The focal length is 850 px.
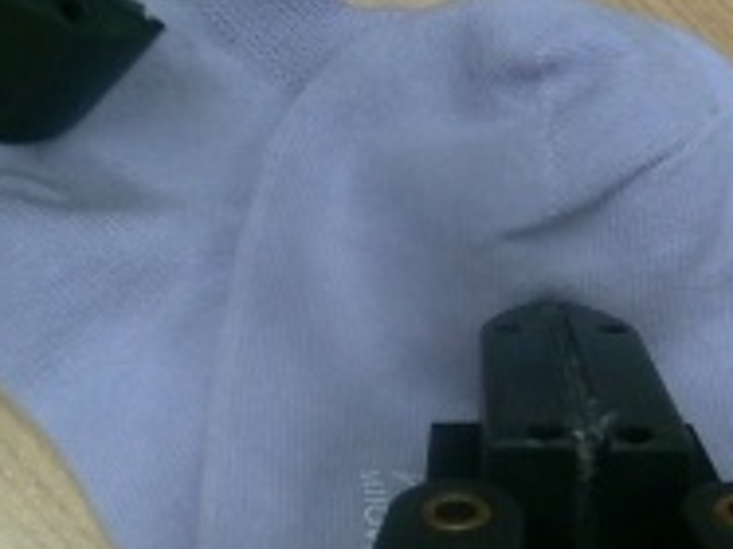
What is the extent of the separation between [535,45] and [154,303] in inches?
2.25

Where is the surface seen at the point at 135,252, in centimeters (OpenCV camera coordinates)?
(-3.0, -0.3, 11.7)

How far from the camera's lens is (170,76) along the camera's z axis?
125mm

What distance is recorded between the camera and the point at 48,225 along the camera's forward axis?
11.9 cm

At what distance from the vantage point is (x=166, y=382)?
10.8 cm

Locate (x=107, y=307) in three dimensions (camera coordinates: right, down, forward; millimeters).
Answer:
(-33, 5, 113)

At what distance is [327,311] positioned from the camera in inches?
4.13

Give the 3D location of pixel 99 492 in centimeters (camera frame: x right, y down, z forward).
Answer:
(-3.1, 2.6, 10.4)

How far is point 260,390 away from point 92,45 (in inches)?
1.71

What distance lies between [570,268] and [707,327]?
17 millimetres

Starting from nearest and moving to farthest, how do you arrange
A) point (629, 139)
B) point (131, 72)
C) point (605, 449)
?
point (605, 449) → point (629, 139) → point (131, 72)

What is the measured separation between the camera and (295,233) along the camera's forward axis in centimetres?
11.1

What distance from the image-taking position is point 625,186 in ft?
0.307

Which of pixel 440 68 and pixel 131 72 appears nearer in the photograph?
pixel 440 68

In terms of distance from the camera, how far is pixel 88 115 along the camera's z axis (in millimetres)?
123

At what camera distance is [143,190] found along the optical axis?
0.120 metres

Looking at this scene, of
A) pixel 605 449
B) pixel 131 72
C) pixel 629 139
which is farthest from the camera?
pixel 131 72

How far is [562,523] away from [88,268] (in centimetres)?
7.3

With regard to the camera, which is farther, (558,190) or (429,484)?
(558,190)

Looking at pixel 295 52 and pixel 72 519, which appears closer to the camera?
pixel 72 519

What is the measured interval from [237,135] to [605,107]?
5.1 cm

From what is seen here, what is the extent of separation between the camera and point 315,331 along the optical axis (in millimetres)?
104
